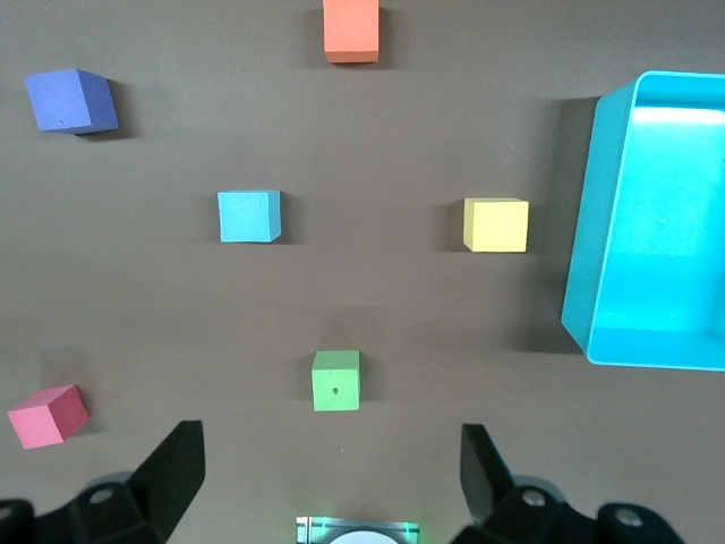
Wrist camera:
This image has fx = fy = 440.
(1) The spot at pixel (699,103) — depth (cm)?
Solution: Close to 52.8 cm.
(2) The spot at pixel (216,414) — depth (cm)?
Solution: Approximately 65.6 cm.
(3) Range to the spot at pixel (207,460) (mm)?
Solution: 676 mm.
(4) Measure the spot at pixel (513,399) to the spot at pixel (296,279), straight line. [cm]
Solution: Around 35.9 cm.
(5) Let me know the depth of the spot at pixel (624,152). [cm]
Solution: Estimated at 46.0 cm.
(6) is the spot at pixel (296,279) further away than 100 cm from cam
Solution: no
